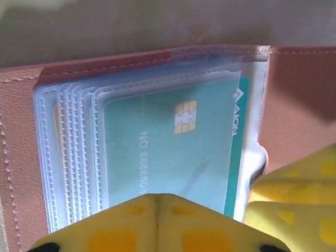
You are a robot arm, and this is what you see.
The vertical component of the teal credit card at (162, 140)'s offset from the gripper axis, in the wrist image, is 7 mm up.
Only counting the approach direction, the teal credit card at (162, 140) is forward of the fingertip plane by 14 mm.
